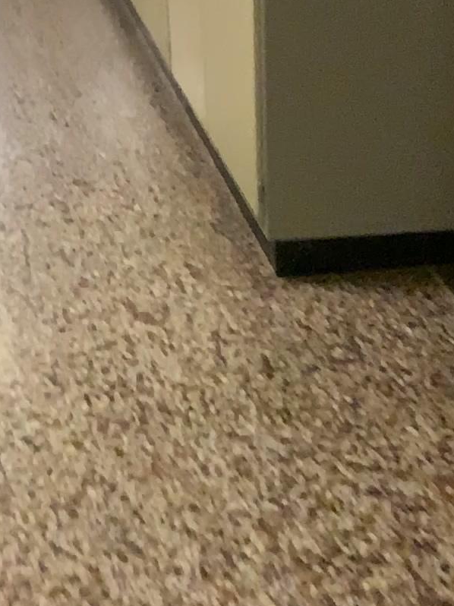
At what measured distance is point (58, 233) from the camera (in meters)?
3.22

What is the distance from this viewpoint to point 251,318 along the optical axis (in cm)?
279

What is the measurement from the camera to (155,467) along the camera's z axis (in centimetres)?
230

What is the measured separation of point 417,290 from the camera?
290 centimetres

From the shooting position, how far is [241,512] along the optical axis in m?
2.18

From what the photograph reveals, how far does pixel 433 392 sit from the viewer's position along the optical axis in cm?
249

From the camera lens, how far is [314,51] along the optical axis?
271 cm

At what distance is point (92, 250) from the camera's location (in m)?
3.13

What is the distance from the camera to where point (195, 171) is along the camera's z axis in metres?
3.56
